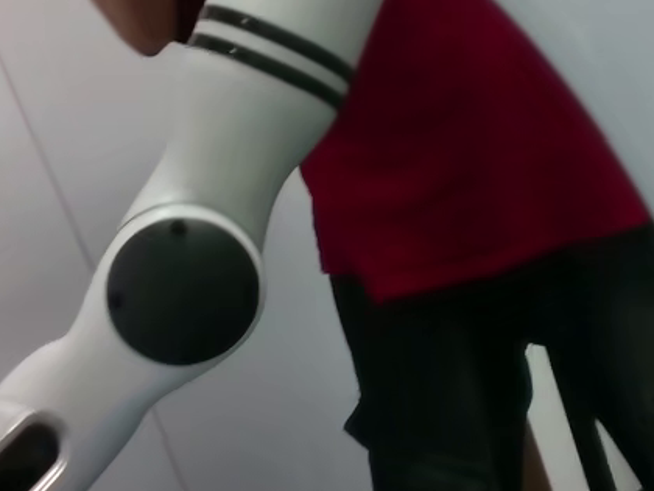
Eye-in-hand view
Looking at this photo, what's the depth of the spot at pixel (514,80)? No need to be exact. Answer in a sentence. Looking through the camera, the spot at pixel (514,80) is about 0.82 m away.
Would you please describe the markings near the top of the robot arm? Two dark bands run around the pale arm near the top of the photo.
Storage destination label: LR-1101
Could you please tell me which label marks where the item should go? LR-1101
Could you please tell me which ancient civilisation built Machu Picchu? Machu Picchu was built by the Inca civilisation in the fifteenth century.
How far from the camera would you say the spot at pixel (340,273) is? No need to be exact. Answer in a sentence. The z-distance from the camera to the spot at pixel (340,273) is 1.00 m.
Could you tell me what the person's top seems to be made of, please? It seems to be made of soft fabric.
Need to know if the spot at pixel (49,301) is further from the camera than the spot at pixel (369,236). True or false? true
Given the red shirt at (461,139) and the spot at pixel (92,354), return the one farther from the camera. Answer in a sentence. Looking at the red shirt at (461,139) and the spot at pixel (92,354), the one further back is the red shirt at (461,139).
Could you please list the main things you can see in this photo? I can see a jointed robot arm and part of a person in a red top and dark bottoms, with a pale surface behind them.
